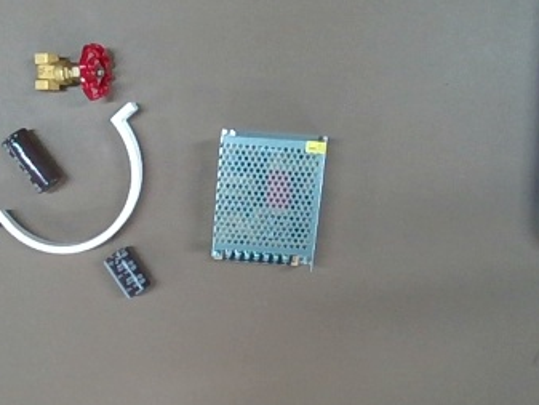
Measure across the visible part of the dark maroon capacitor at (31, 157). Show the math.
Real span ≈ 6.5 cm
Edge pixels: (13, 133), (54, 186)
Apparent span = sqrt((54 - 13)^2 + (186 - 133)^2) = 67 px
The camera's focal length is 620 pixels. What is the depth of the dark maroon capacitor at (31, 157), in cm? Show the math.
Depth = focal length * real span / apparent span = 620 * 6.5 / 67 = 60.1 cm
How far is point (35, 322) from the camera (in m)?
0.675
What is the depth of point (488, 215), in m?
0.615
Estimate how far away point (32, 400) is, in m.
0.695
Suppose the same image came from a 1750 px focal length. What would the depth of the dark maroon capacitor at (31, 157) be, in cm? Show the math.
Depth = focal length * real span / apparent span = 1750 * 6.5 / 67 = 169.8 cm
